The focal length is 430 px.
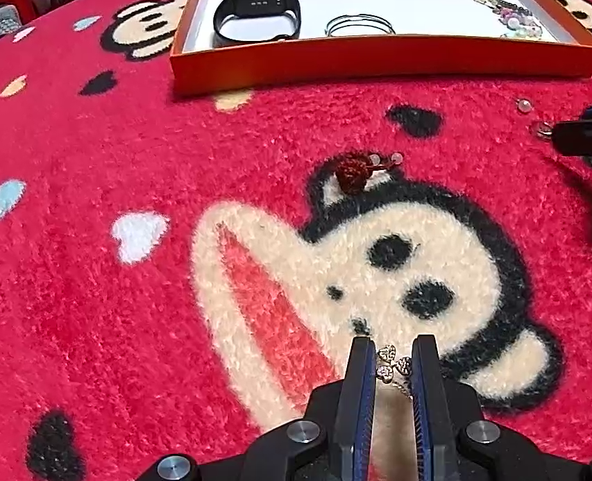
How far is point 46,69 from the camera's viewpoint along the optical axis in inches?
12.43

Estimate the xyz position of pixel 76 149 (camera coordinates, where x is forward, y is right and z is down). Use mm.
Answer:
(240, -141, -55)

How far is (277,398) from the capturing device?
0.15 metres

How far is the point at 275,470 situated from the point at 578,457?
11.9cm

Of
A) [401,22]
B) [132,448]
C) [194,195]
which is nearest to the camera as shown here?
[132,448]

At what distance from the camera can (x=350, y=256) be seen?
0.18 m

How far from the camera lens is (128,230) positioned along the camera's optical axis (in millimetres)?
198

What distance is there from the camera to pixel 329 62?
239mm

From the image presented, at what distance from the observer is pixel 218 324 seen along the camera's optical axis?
0.17 m

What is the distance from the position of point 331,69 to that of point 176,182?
115mm

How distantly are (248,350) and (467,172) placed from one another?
13.3cm

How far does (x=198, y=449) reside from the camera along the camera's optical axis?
138mm

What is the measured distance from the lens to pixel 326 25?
290 mm

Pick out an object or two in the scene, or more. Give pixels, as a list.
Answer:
- fine chain [393,364]

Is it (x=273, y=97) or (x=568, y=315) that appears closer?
(x=568, y=315)

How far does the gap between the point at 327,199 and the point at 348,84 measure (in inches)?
3.75

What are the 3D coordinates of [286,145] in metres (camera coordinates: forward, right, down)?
(0.218, -0.006, -0.049)

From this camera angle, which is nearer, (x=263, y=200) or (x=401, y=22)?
(x=263, y=200)
